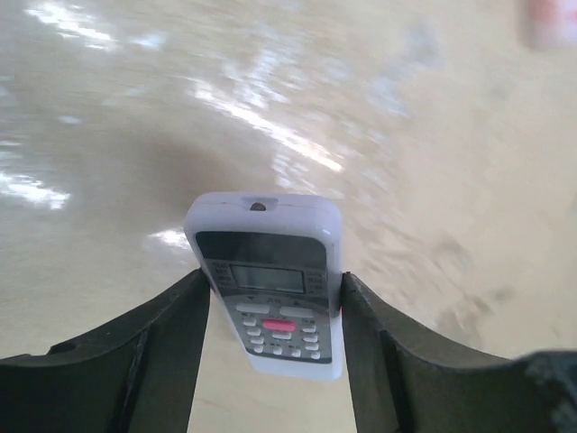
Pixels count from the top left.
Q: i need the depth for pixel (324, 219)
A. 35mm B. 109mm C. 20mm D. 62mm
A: B.
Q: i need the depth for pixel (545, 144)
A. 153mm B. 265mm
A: B.
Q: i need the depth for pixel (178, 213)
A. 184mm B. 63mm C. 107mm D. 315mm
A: A.
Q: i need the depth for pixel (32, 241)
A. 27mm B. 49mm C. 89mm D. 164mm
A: D.
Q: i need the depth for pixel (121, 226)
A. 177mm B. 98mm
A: A.
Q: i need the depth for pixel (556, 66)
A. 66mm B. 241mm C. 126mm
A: B.
